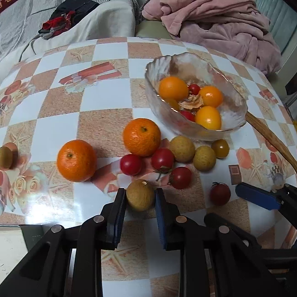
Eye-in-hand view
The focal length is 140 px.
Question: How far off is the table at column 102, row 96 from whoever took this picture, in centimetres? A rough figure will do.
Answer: 17 centimetres

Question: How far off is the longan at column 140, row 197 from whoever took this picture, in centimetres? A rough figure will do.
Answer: 11 centimetres

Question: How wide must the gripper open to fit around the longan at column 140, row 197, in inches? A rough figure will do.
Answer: 1 inch

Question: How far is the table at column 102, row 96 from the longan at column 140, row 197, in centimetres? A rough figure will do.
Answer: 14 centimetres

